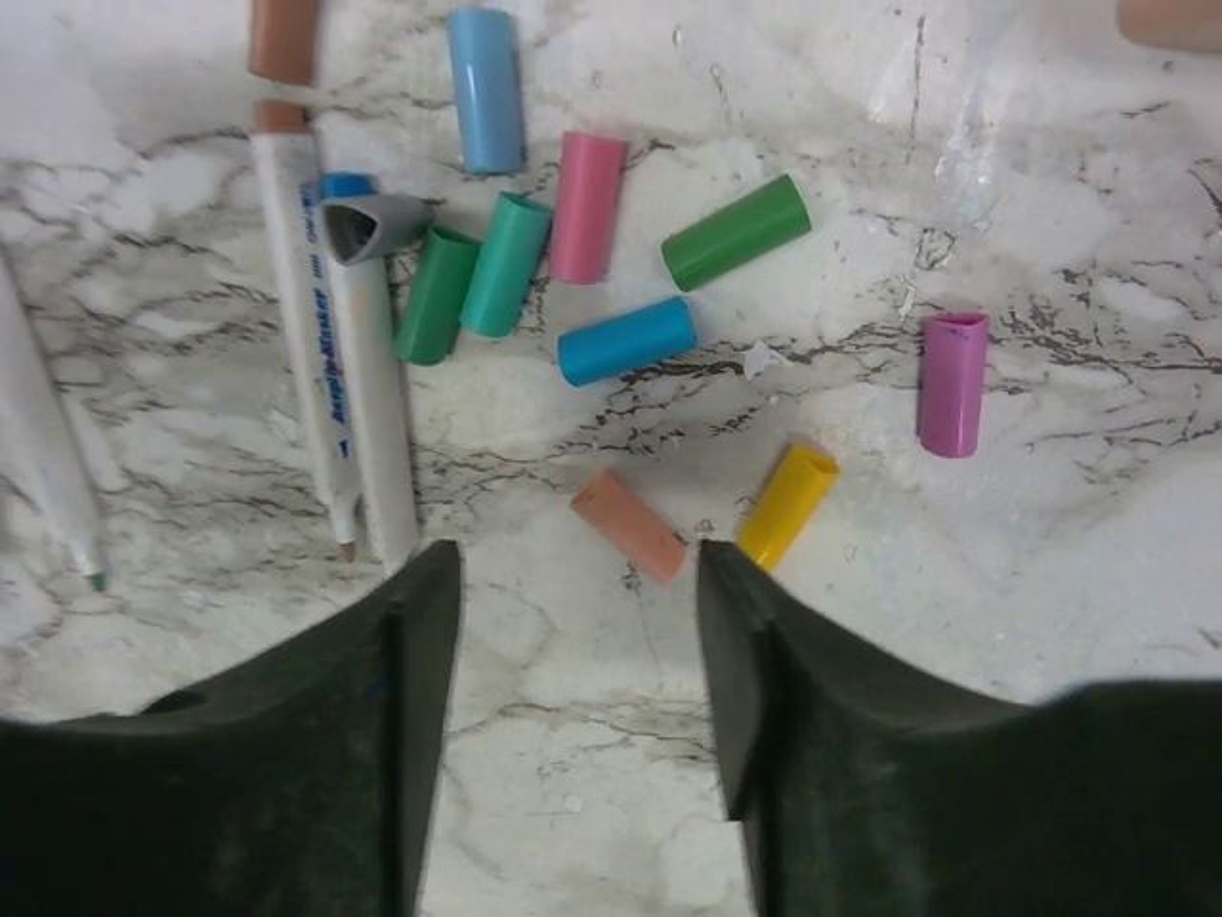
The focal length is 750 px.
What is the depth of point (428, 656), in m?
0.11
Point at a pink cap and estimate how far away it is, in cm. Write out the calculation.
Position in the image: (592, 161)
Opposite edges: (574, 281), (596, 136)
Size in the image = sqrt((596 - 574)^2 + (281 - 136)^2) = 147 px
Physical size: about 2.9 cm
Distance = focal length * physical size / size in the image = 750 * 2.9 / 147 = 14.8 cm
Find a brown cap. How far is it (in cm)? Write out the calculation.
Position in the image: (287, 29)
Opposite edges: (251, 40), (314, 43)
Size in the image = sqrt((314 - 251)^2 + (43 - 40)^2) = 63 px
Physical size: about 1.2 cm
Distance = focal length * physical size / size in the image = 750 * 1.2 / 63 = 14.3 cm
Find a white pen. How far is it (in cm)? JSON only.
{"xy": [287, 153], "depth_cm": 16.7}
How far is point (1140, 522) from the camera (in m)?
0.18
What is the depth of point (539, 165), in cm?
16.4
